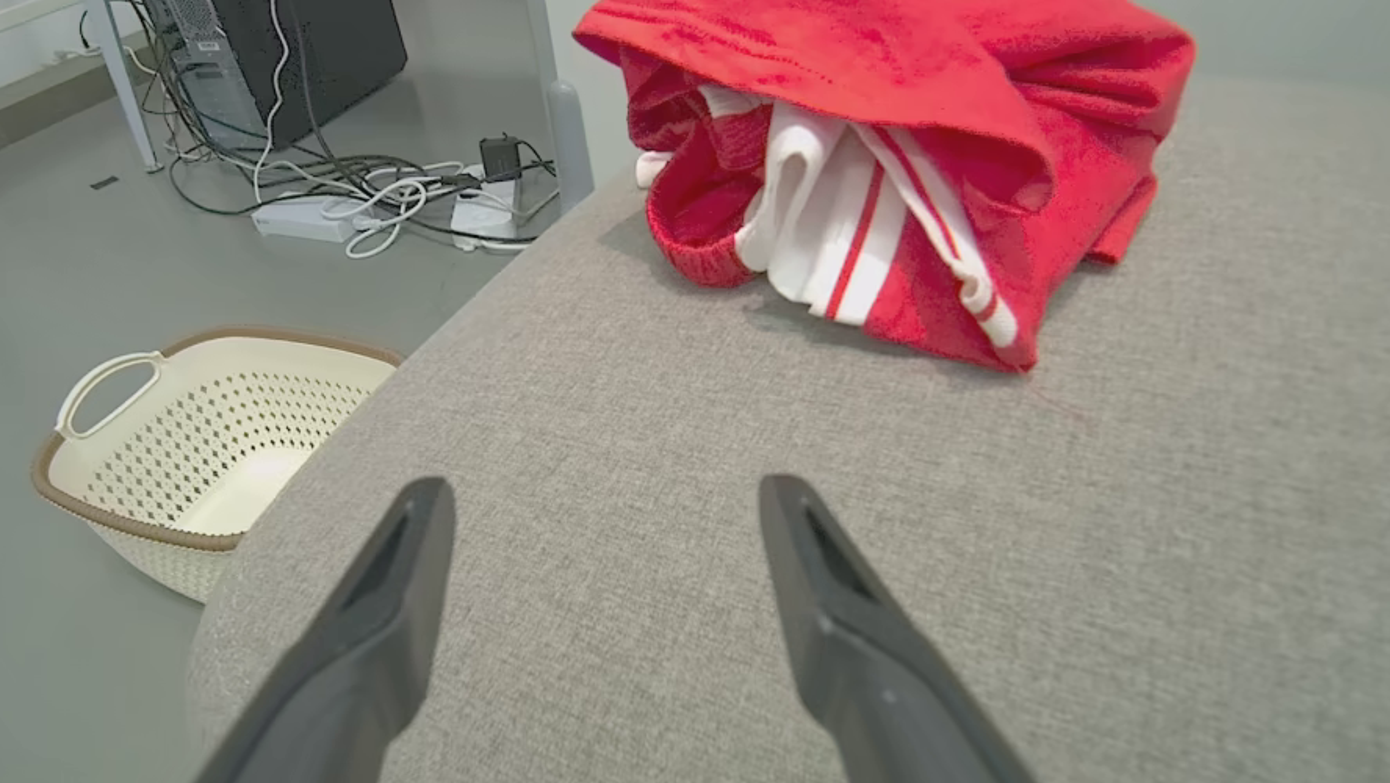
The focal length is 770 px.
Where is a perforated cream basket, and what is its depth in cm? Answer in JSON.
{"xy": [169, 475], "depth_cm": 80.1}
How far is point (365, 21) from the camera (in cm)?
171.2
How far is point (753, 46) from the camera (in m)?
0.233
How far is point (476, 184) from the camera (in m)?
1.362
